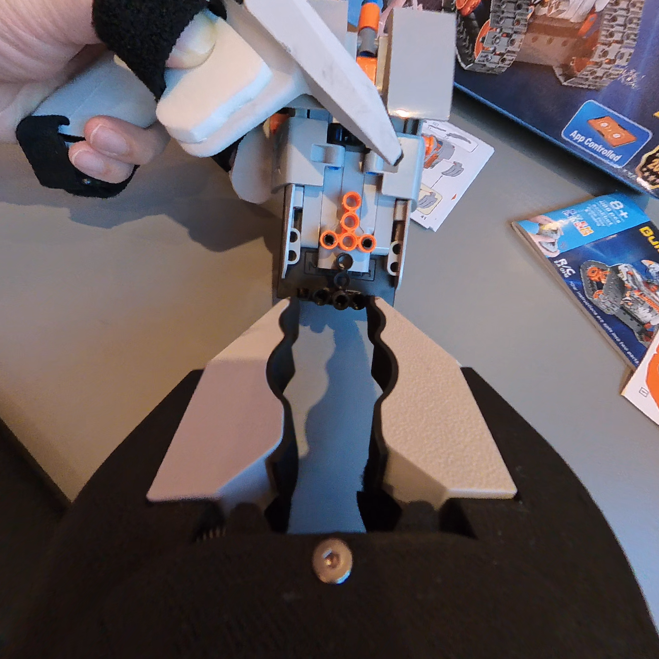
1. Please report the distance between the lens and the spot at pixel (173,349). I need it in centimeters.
16.4 cm
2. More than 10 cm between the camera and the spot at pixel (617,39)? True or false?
True
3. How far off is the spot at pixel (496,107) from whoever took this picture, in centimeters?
27.5 cm
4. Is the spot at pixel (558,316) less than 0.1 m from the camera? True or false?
False
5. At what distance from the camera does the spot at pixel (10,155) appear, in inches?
8.0 in
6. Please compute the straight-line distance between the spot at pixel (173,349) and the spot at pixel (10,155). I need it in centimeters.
16.4 cm
